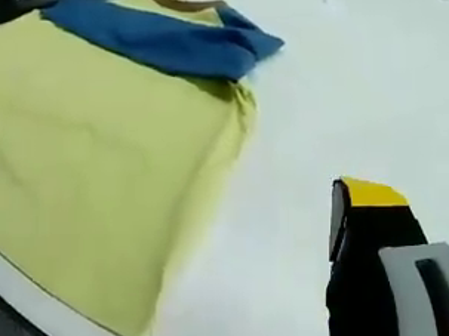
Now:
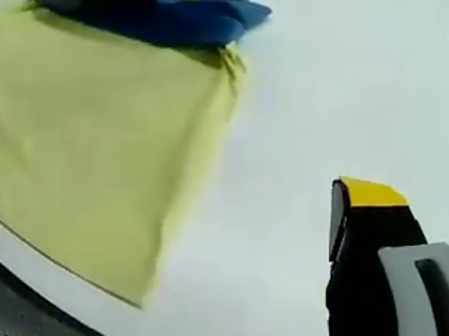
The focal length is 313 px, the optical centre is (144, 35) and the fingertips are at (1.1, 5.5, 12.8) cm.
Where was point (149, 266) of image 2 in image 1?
[149, 306]
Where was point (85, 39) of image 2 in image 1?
[89, 58]
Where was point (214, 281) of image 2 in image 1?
[214, 322]
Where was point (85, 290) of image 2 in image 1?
[83, 326]
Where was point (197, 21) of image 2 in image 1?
[208, 49]
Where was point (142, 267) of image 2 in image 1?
[142, 306]
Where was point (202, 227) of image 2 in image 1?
[206, 270]
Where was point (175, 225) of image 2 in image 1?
[178, 267]
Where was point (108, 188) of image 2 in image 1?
[110, 223]
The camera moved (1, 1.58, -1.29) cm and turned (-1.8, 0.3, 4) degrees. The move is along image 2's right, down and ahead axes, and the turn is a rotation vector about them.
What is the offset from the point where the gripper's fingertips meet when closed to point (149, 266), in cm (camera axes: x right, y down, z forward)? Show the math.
Same point in image 1: (149, 306)
Lens distortion: too large to triangulate
Depth by eye ≈ 15.5 cm
Right of the camera ≈ 0.3 cm
Down from the camera ≈ 14.3 cm
Offset = (right, down, depth) - fingertips = (0.3, 14.3, 15.5) - (1.1, 5.5, 12.8) = (-0.8, 8.8, 2.7) cm
Between the fingers? no
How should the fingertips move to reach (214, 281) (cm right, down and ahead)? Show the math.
Same point in image 1: (214, 322)
Lens distortion: too large to triangulate
Depth by eye ≈ 14.4 cm
Right of the camera ≈ 4.3 cm
Down from the camera ≈ 15.1 cm
Offset = (right, down, depth) - fingertips = (4.3, 15.1, 14.4) - (1.1, 5.5, 12.8) = (3.2, 9.6, 1.6) cm
Between the fingers? no
